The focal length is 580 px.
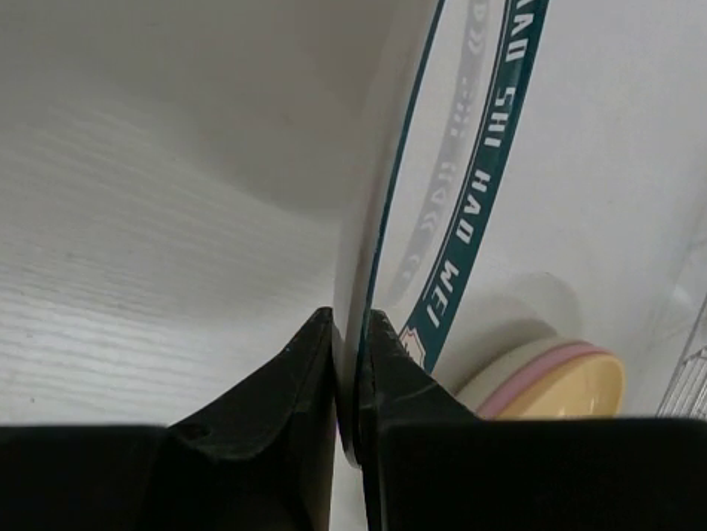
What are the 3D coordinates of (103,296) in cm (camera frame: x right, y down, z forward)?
(-8.0, 1.0, 18.8)

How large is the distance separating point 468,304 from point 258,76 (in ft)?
0.607

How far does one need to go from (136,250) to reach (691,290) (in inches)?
21.06

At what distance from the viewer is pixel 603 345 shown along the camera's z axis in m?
0.469

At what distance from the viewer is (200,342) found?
0.219 meters

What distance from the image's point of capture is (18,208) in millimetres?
162

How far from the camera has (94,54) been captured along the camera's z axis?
0.507ft

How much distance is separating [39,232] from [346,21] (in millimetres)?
116

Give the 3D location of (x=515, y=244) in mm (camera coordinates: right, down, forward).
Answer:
(91, -12, 323)

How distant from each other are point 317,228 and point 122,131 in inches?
3.20

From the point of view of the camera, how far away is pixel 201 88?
0.173 m

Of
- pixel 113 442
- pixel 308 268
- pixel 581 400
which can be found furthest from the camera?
pixel 581 400

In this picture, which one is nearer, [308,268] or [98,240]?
[98,240]

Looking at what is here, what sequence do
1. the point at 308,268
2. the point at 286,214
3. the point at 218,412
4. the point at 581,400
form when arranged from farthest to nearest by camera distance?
the point at 581,400 > the point at 308,268 > the point at 286,214 > the point at 218,412

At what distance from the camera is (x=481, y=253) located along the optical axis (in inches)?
12.09

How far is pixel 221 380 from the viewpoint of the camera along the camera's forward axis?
0.233 m

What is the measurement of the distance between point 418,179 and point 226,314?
3.45 inches

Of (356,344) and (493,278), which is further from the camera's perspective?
(493,278)

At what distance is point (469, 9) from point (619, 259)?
28.5cm

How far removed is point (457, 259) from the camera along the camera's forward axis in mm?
227

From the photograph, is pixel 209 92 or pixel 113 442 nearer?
pixel 113 442

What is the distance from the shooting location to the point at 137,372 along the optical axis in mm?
208

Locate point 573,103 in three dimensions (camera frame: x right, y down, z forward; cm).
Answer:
(11.5, -8.5, 30.0)
